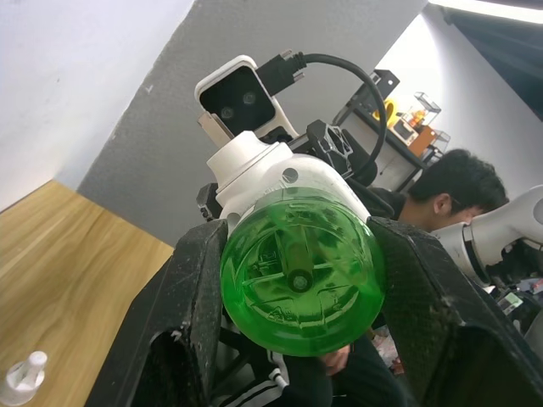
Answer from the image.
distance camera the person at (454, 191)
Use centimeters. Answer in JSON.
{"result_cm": 84.0}

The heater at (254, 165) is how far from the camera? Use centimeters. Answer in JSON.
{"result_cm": 14.0}

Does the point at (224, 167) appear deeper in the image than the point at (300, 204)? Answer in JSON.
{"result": true}

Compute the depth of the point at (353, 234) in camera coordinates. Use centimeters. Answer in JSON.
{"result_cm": 8.8}

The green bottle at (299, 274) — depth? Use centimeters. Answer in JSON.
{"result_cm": 9.2}

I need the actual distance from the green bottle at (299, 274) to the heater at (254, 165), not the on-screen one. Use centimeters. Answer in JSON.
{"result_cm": 6.1}

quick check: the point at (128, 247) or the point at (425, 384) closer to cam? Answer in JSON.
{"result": "point at (425, 384)"}

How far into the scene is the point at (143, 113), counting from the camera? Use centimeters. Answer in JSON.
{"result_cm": 64.5}

